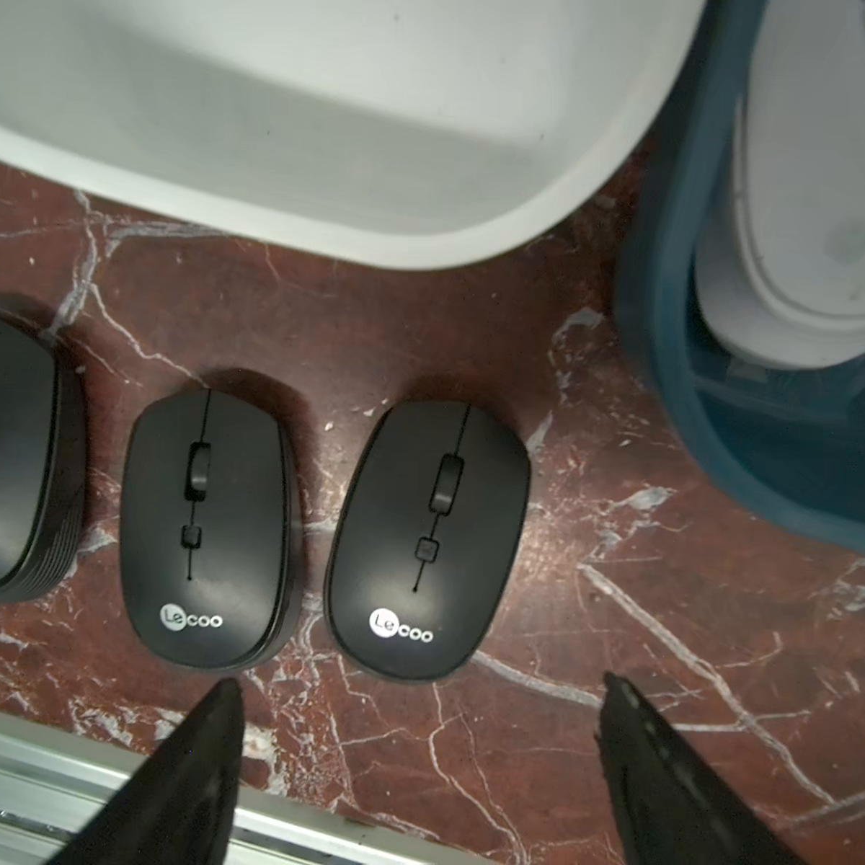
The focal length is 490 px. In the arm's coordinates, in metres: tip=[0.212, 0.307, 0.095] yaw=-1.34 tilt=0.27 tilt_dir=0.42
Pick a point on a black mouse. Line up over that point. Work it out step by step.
Black mouse: pixel (428, 533)
Where the gripper would land: (433, 563)
Offset right in the image ≈ -0.002 m
Offset up in the image ≈ 0.009 m
Image right, in the arm's axes = (cos(yaw), sin(yaw)) = (cos(-1.34), sin(-1.34)) = (0.229, -0.973)
Image up, in the arm's axes = (-sin(yaw), cos(yaw)) = (0.973, 0.229)
Move = offset right * image right + offset up * image up = -0.002 * (0.229, -0.973) + 0.009 * (0.973, 0.229) = (0.008, 0.004) m
Goal = tip + move = (0.212, 0.307) + (0.008, 0.004) = (0.220, 0.311) m
Length of the move = sqrt(0.008^2 + 0.004^2) = 0.009 m
Lined up already (within 0.02 m)? 0.009 < 0.02, so yes
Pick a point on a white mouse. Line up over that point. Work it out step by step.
White mouse: pixel (856, 163)
Where the gripper would land: (433, 563)
Offset right in the image ≈ 0.099 m
Offset up in the image ≈ 0.104 m
Image right, in the arm's axes = (cos(yaw), sin(yaw)) = (cos(-1.34), sin(-1.34)) = (0.229, -0.973)
Image up, in the arm's axes = (-sin(yaw), cos(yaw)) = (0.973, 0.229)
Move = offset right * image right + offset up * image up = 0.099 * (0.229, -0.973) + 0.104 * (0.973, 0.229) = (0.124, -0.073) m
Goal = tip + move = (0.212, 0.307) + (0.124, -0.073) = (0.336, 0.234) m
Length of the move = sqrt(0.124^2 + (-0.073)^2) = 0.144 m
Lined up already (within 0.02 m)? 0.144 >= 0.02, so no
